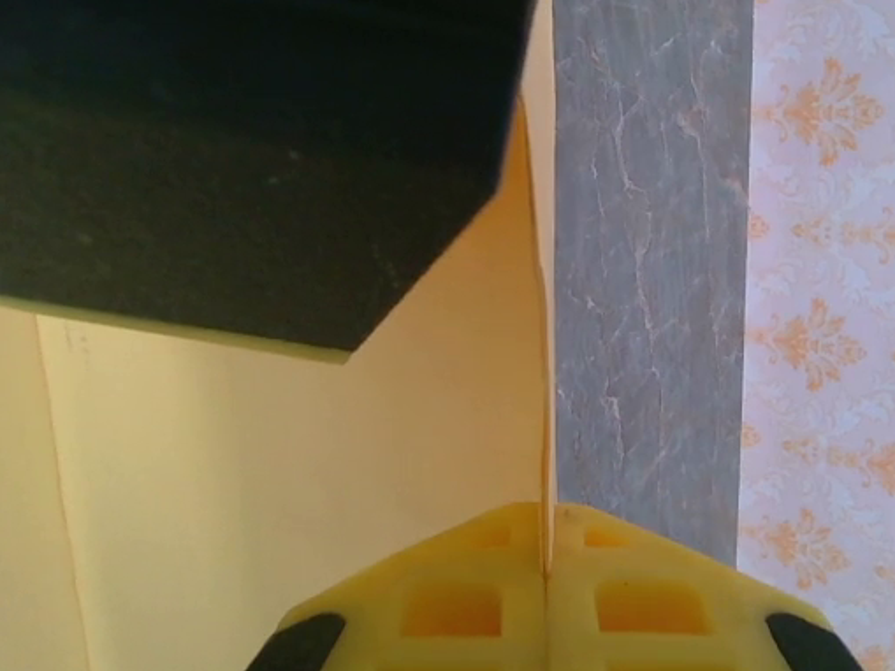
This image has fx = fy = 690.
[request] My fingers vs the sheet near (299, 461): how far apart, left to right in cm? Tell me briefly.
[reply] My estimate is 5.7 cm to the left.
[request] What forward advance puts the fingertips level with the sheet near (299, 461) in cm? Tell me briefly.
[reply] Around 5.1 cm forward.
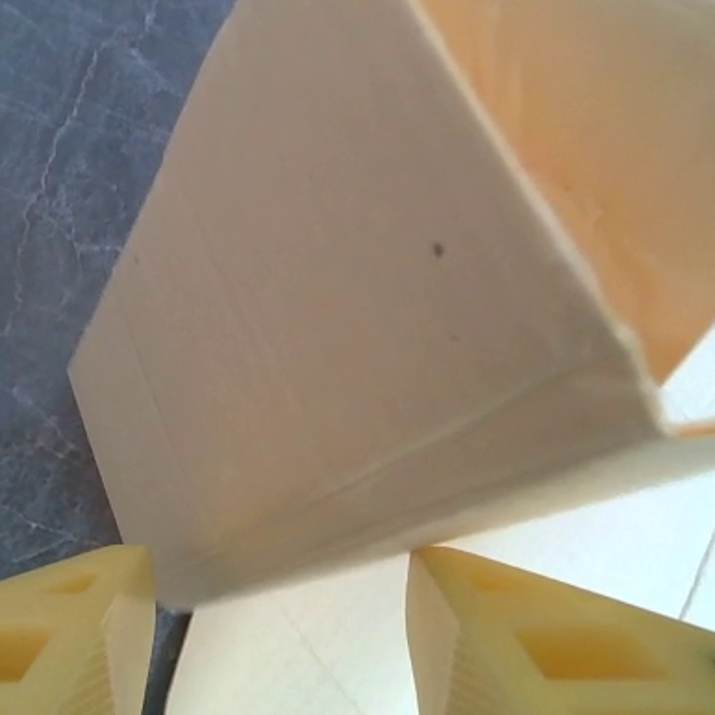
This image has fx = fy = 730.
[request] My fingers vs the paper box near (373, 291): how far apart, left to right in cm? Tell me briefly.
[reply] My estimate is 0.8 cm to the right.
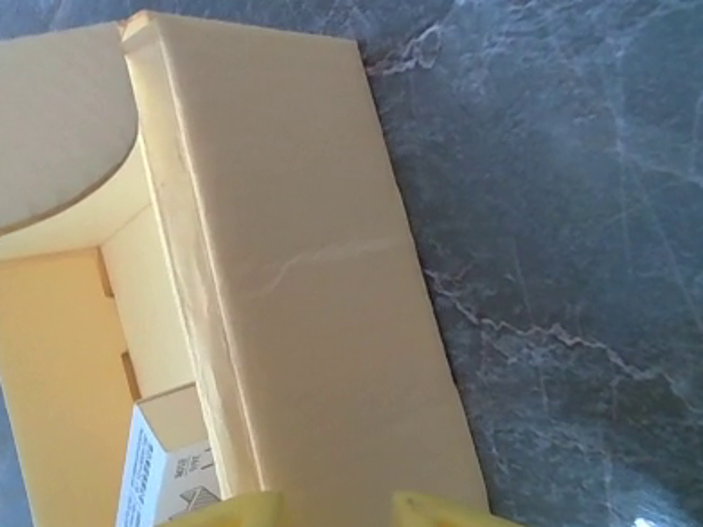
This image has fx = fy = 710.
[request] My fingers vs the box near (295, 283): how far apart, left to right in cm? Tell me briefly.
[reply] My estimate is 0.7 cm to the left.
